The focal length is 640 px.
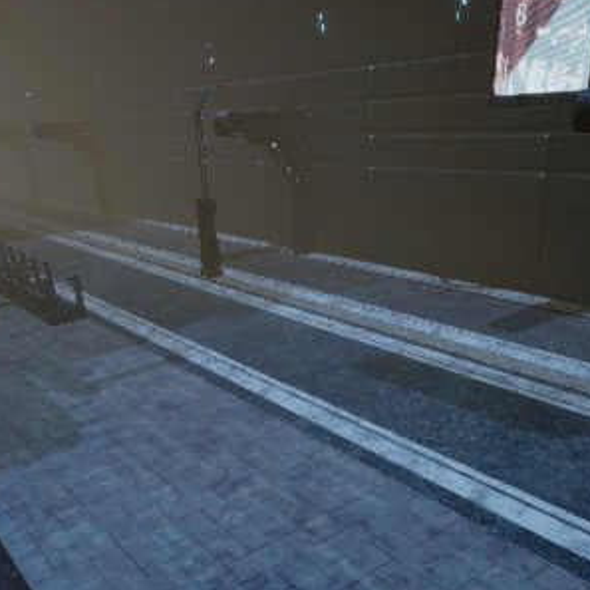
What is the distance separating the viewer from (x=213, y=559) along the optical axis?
739 centimetres

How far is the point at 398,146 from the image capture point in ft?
67.8

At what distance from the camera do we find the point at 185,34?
95.0 ft

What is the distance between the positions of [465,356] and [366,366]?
2.15 metres

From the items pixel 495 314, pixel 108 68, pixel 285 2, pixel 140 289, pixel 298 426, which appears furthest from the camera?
pixel 108 68

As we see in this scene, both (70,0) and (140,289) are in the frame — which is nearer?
(140,289)

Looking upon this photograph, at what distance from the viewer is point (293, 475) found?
9260mm

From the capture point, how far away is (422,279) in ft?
66.1

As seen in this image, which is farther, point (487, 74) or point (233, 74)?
point (233, 74)

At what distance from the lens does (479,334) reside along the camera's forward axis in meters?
15.0

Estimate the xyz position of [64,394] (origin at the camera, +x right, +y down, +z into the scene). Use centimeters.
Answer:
(-473, 208, 1265)

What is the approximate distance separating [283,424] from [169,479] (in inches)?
96.5

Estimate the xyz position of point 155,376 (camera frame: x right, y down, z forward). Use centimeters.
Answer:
(-299, 181, 1338)

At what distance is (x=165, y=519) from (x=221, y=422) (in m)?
3.01

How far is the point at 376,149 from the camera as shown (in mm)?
21396

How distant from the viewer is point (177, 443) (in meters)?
10.4

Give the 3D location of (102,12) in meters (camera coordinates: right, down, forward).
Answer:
(-9.52, -13.26, 33.98)

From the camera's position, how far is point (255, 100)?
25.8m

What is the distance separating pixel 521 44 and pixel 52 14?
30.0 metres

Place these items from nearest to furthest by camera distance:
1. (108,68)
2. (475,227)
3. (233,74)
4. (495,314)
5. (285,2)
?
(495,314), (475,227), (285,2), (233,74), (108,68)

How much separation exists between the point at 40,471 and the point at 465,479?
259 inches

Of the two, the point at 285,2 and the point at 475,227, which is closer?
the point at 475,227

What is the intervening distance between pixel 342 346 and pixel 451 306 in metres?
4.05
